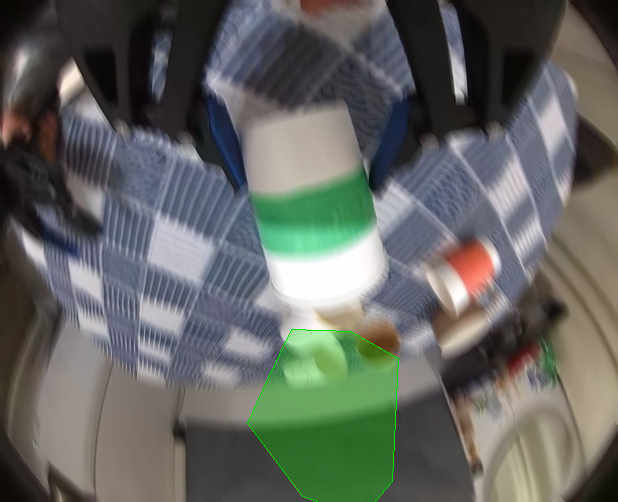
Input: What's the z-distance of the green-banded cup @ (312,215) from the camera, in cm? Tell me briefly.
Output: About 9.7 centimetres.
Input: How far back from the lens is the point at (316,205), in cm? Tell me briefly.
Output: I'd say 9.5 centimetres.
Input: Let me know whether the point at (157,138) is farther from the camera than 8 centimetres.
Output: yes
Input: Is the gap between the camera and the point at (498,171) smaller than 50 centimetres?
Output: yes
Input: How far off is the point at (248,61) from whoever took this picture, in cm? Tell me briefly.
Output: 13.8 centimetres or so.
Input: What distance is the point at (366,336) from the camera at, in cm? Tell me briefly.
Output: Depth: 36.1 centimetres.
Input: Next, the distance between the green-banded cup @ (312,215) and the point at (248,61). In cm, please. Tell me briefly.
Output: Best guess: 14.8 centimetres.
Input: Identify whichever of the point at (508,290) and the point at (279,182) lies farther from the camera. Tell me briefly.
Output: The farther one is the point at (508,290).
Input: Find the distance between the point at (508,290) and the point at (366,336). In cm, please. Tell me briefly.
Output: About 34.6 centimetres.
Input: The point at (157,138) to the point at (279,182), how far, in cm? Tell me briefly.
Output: approx 15.9 centimetres
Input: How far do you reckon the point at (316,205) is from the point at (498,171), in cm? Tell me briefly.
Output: roughly 27.0 centimetres
